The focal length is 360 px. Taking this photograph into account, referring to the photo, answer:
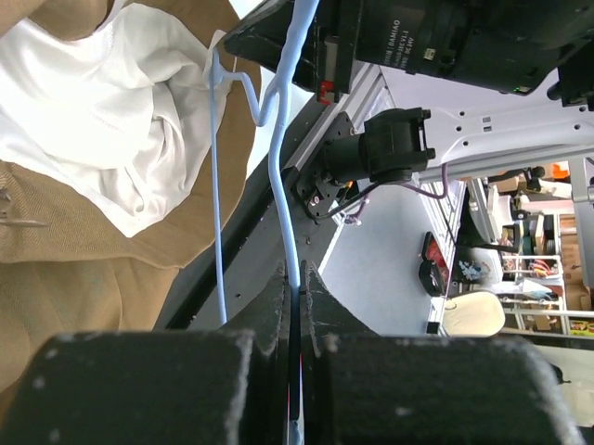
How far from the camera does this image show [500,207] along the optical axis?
136.4 centimetres

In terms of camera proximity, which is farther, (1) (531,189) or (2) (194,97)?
(1) (531,189)

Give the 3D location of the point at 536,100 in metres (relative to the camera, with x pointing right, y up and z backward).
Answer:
(0.255, 0.135, -0.387)

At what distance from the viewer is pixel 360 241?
23.20 inches

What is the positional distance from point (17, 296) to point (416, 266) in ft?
2.341

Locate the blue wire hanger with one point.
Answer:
[286,233]

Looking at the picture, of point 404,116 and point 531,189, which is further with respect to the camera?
point 531,189

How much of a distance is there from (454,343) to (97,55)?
0.215 meters

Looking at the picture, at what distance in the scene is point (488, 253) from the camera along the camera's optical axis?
3.636m

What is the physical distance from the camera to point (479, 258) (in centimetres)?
370.4

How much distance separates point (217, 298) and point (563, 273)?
4211 mm

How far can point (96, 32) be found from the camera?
0.570 feet

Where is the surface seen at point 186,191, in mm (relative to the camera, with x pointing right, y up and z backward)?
(-97, 29, -307)

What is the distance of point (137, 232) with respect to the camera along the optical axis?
24.8 centimetres

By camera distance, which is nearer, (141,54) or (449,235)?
(141,54)

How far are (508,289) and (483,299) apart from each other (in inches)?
105.26

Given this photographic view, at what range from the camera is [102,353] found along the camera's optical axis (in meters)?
0.033

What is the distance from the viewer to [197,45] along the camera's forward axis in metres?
0.290
